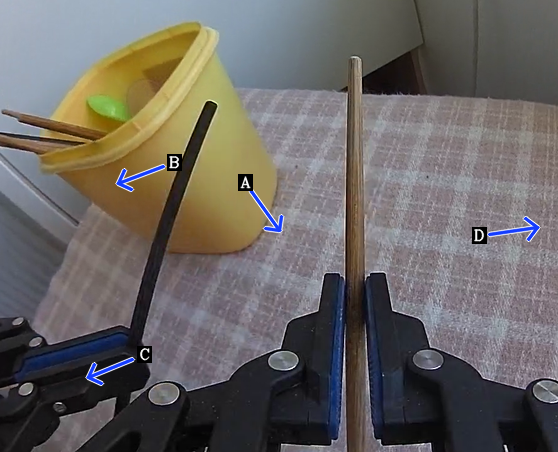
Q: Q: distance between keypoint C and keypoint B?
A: ~12.7 cm
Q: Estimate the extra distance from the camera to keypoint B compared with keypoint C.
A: ~9.6 cm
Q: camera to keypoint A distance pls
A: ~28.9 cm
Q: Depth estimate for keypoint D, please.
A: ~20.1 cm
